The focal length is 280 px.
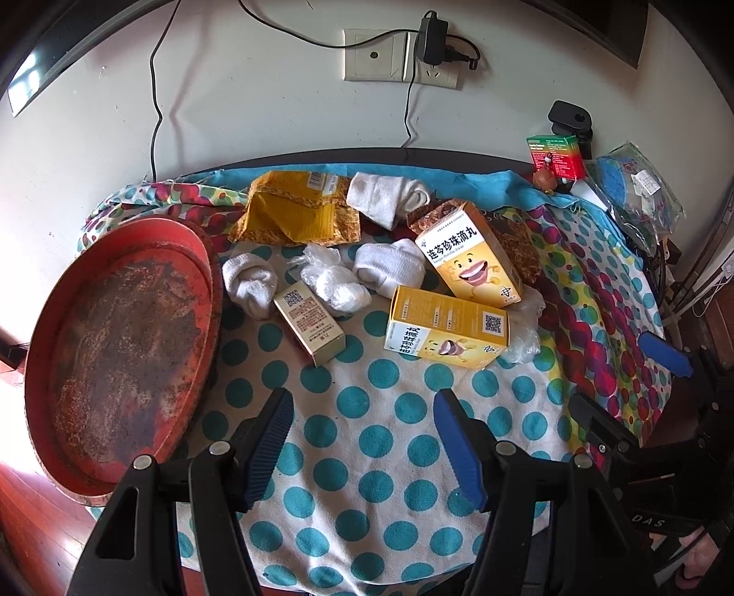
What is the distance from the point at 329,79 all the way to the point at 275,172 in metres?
0.182

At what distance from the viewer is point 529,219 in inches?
12.55

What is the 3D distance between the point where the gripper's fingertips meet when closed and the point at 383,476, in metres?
0.091

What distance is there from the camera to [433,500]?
0.166 metres

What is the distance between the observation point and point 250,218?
0.239 m

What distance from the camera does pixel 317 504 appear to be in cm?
15.9

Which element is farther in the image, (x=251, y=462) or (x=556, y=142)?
(x=556, y=142)

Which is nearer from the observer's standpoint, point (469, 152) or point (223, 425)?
point (223, 425)

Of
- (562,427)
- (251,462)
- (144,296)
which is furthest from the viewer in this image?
(144,296)

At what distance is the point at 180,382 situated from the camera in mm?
201

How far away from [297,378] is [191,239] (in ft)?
0.613

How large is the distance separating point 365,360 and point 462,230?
0.405ft

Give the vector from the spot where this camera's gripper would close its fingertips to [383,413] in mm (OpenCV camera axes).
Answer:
(16, 36, 68)

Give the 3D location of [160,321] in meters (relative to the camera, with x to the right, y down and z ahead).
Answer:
(-0.201, 0.004, 0.229)

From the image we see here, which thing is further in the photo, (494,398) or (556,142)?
(556,142)

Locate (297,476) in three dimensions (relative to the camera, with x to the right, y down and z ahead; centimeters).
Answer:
(-4.5, 11.0, 16.9)

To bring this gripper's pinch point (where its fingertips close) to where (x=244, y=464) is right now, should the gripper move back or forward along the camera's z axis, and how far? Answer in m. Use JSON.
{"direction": "back", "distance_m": 0.061}

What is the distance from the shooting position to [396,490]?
170 mm

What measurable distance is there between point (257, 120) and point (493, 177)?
0.356 m

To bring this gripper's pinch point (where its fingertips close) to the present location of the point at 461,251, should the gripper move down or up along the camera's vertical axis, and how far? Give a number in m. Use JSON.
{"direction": "up", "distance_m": 0.085}

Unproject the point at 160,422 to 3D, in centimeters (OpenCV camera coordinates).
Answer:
(-17.1, 8.9, 18.2)

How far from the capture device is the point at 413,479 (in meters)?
0.174

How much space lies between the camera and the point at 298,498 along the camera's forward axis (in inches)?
6.38

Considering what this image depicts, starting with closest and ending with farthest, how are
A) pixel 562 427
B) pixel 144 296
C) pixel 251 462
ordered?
pixel 251 462 → pixel 562 427 → pixel 144 296

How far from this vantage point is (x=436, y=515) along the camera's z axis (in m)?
0.160

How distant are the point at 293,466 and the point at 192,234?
0.235 metres

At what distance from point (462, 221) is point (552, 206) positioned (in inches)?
11.47
